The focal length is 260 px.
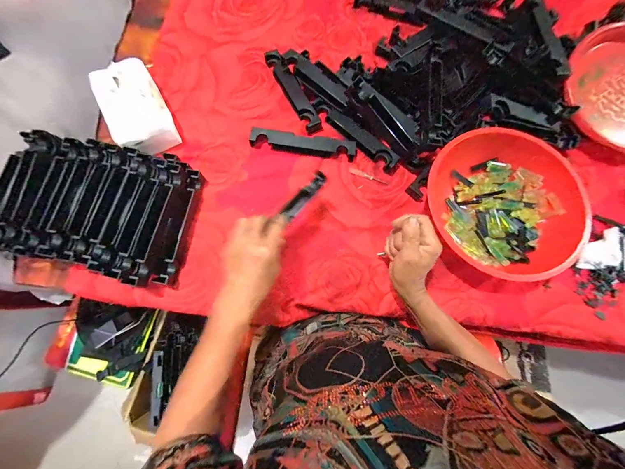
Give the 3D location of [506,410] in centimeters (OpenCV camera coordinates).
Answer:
(16.8, 15.3, 23.0)

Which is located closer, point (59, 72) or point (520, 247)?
point (520, 247)

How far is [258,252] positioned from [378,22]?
604 mm

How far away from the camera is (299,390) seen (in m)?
0.245

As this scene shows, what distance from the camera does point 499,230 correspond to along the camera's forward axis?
1.453 feet

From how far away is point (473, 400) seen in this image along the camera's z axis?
231 millimetres

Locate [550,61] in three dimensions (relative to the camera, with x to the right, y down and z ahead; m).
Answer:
(0.424, -0.309, 0.474)

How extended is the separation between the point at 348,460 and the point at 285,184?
39.2cm

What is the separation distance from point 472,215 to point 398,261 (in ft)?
0.684

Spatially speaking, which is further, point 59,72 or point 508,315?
point 59,72

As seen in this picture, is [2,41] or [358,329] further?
[2,41]

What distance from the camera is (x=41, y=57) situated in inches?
22.57

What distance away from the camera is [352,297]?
439mm

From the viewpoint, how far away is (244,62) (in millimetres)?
549

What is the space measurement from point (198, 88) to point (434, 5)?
1.670ft

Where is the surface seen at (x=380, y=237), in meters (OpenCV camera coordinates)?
(0.118, 0.006, 0.465)

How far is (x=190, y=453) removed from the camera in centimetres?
26.8

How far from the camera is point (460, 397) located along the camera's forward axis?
0.236 metres

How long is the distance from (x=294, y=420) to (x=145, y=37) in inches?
29.60

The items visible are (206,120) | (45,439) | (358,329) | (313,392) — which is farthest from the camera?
(45,439)

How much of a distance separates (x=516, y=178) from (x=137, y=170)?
0.653 metres

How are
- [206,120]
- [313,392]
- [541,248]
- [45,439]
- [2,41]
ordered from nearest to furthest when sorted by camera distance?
1. [313,392]
2. [541,248]
3. [206,120]
4. [2,41]
5. [45,439]

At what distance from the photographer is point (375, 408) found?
0.703 feet
